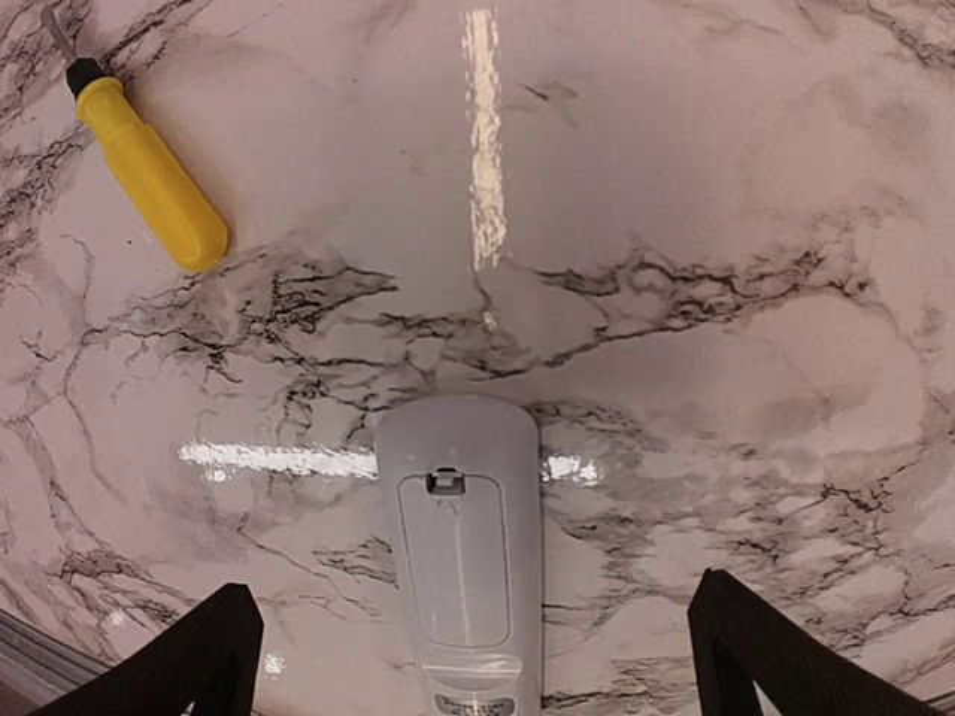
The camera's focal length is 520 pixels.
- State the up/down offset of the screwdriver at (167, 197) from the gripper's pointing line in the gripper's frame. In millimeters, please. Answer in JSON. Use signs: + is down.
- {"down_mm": -71}
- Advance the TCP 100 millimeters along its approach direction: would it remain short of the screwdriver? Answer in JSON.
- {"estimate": false}
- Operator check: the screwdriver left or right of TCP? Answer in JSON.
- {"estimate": "left"}
